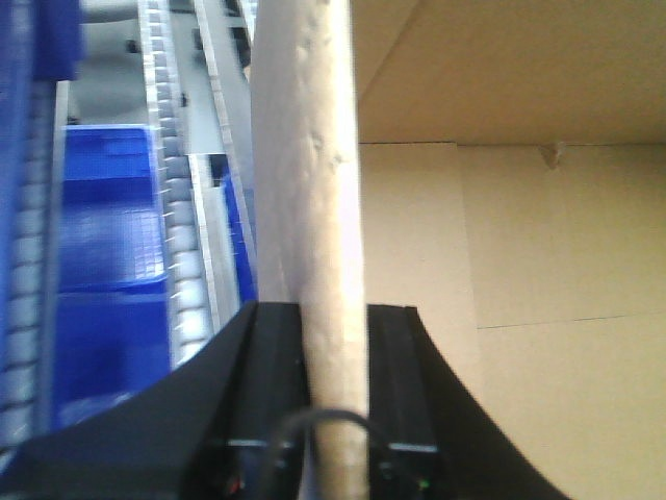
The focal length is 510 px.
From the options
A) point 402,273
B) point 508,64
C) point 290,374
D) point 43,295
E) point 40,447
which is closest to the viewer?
point 40,447

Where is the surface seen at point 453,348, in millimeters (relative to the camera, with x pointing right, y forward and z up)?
(85, 331, -78)

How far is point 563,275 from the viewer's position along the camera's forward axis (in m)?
0.37

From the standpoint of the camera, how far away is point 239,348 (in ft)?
0.31

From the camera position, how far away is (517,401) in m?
0.34

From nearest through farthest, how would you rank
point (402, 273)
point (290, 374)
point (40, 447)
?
point (40, 447), point (290, 374), point (402, 273)

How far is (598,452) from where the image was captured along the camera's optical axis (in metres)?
0.34

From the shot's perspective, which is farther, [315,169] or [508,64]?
[508,64]

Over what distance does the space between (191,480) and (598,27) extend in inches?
9.84

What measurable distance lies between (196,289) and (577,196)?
34.0 centimetres

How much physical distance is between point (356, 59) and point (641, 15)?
125 mm

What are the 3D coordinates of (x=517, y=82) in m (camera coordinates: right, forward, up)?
(0.107, 0.281, 0.078)

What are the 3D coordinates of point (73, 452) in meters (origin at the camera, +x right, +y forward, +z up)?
(-0.029, 0.060, -0.026)

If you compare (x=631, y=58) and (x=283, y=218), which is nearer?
(x=283, y=218)

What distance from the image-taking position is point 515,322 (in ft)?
1.16

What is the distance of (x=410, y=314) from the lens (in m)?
0.11

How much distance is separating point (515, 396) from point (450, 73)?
215 millimetres

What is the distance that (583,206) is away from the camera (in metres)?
0.38

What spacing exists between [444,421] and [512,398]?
295 millimetres

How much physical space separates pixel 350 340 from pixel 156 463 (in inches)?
1.51

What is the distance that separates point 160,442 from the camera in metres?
0.06

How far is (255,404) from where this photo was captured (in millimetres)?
82
